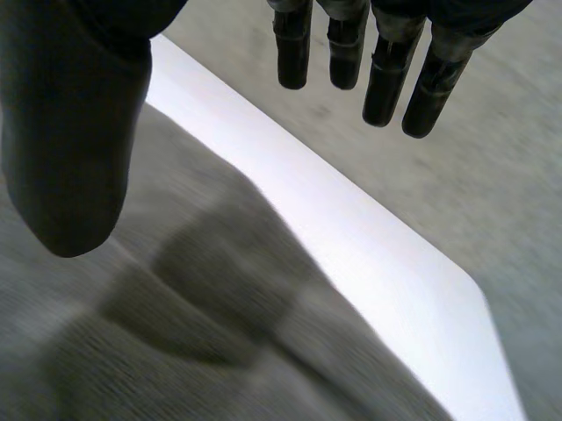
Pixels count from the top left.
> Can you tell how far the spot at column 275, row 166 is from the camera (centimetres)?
~52.5 centimetres
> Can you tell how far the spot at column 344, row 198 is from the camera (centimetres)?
~58.9 centimetres
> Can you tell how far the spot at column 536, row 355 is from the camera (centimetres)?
~68.5 centimetres
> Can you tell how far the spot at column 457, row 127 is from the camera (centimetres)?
~59.4 centimetres
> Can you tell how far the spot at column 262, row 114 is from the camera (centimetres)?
~68.9 centimetres
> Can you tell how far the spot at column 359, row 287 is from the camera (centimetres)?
~39.9 centimetres
